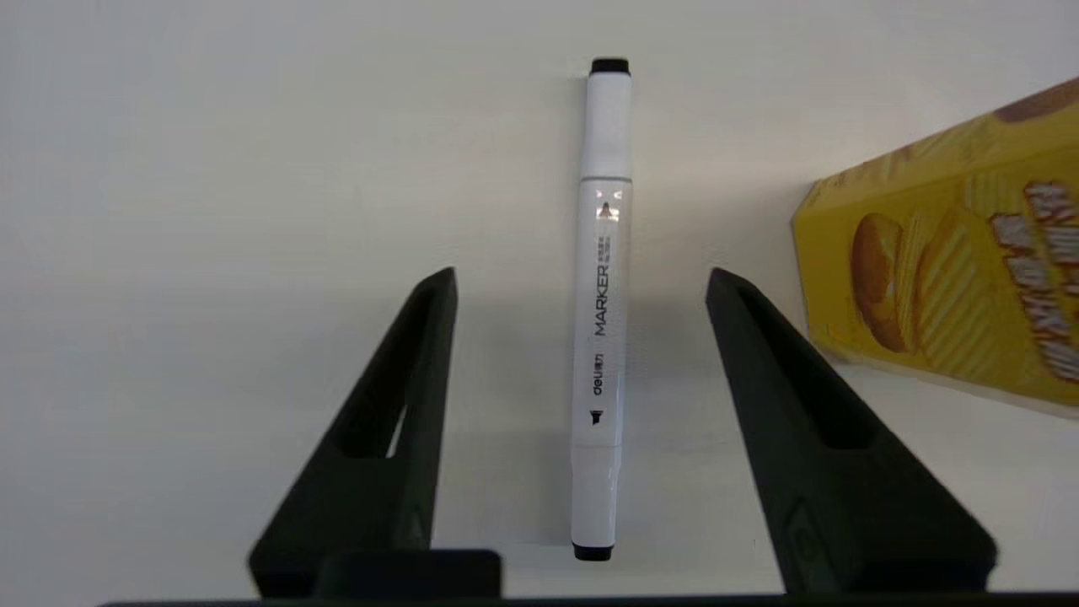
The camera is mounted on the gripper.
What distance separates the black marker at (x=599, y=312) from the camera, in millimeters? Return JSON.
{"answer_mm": 171}
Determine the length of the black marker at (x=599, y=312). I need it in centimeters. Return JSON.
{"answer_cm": 16.3}
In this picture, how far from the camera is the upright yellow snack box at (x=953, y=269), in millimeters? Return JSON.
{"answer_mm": 106}
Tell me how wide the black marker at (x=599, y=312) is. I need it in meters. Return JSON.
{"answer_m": 0.016}
